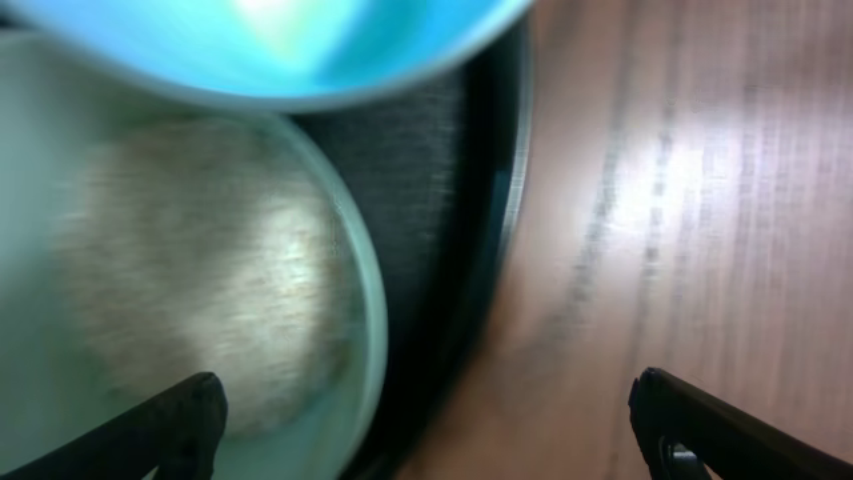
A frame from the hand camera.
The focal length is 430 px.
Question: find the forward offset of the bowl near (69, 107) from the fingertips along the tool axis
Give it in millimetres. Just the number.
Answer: 49

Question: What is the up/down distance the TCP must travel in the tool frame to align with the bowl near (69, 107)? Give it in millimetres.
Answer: up by 54

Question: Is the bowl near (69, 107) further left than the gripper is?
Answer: yes

